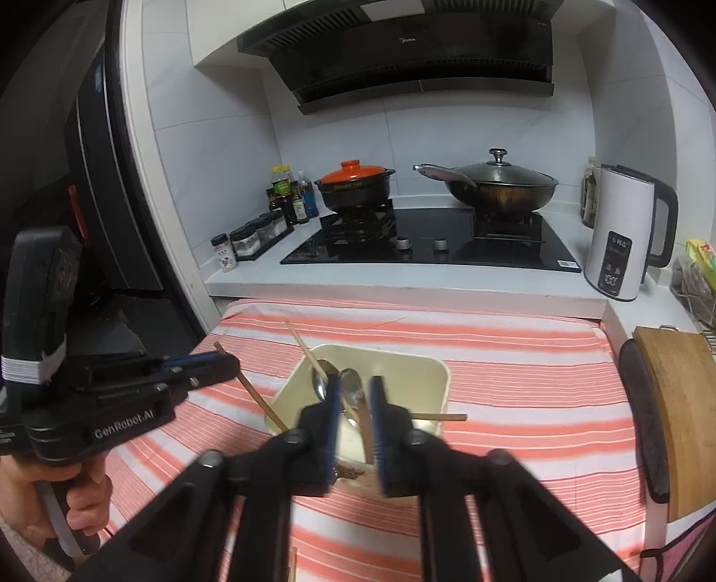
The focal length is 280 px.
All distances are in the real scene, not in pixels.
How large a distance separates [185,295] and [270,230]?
1.175ft

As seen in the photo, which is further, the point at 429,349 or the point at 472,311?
the point at 472,311

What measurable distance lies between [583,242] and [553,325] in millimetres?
368

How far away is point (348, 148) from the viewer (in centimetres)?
93.1

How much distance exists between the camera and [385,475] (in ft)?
0.21

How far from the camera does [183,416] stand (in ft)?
1.32

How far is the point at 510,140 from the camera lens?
69.7 centimetres

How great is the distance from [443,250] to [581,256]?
365 mm

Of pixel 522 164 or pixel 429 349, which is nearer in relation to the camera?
pixel 429 349

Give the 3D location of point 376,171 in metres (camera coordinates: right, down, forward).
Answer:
(0.065, -0.384, 0.695)

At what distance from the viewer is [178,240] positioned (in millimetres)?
654

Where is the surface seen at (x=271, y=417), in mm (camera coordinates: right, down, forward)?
(-77, 102, 239)

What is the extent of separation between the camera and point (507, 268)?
1.652 ft

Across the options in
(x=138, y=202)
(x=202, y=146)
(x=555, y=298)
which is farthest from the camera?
(x=202, y=146)

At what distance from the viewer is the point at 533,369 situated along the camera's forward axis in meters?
0.35

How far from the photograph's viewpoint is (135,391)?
0.342ft

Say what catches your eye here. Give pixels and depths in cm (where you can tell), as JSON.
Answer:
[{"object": "cream square container", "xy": [401, 359], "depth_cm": 28.7}, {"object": "wooden board", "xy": [680, 417]}]

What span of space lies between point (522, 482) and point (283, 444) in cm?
6.6
